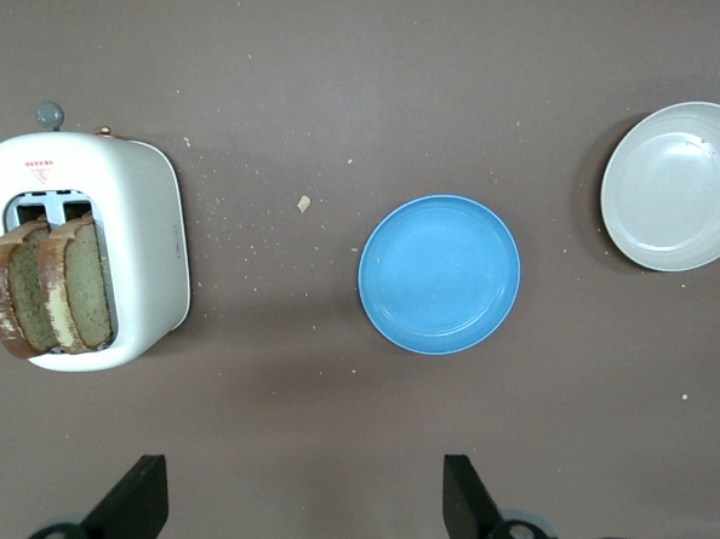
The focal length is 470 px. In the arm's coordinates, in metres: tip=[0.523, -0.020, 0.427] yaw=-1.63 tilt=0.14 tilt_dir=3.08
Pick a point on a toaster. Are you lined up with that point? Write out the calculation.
Toaster: at (56, 173)
Where the gripper would land: (327, 257)
Error right in the picture ~ -0.232 m
Error up in the picture ~ 0.105 m
Picture right, in the arm's axes = (cos(yaw), sin(yaw)) = (cos(-1.63), sin(-1.63)) = (-0.059, -0.998)
Picture up, in the arm's axes = (-sin(yaw), cos(yaw)) = (0.998, -0.059)
Move = error right * picture right + error up * picture up = -0.232 * (-0.059, -0.998) + 0.105 * (0.998, -0.059) = (0.118, 0.225) m
New position = tip + move = (0.523, -0.020) + (0.118, 0.225) = (0.641, 0.205) m
Distance to move = sqrt(0.118**2 + 0.225**2) = 0.254 m
Lined up (within 0.02 m)? 0.254 >= 0.02, so no
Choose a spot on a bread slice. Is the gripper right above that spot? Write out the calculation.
Bread slice: at (7, 264)
Where the gripper would land: (327, 257)
Error right in the picture ~ -0.242 m
Error up in the picture ~ 0.038 m
Picture right, in the arm's axes = (cos(yaw), sin(yaw)) = (cos(-1.63), sin(-1.63)) = (-0.059, -0.998)
Picture up, in the arm's axes = (-sin(yaw), cos(yaw)) = (0.998, -0.059)
Move = error right * picture right + error up * picture up = -0.242 * (-0.059, -0.998) + 0.038 * (0.998, -0.059) = (0.052, 0.239) m
New position = tip + move = (0.523, -0.020) + (0.052, 0.239) = (0.575, 0.219) m
Distance to move = sqrt(0.052**2 + 0.239**2) = 0.245 m
Lined up (within 0.02 m)? 0.245 >= 0.02, so no
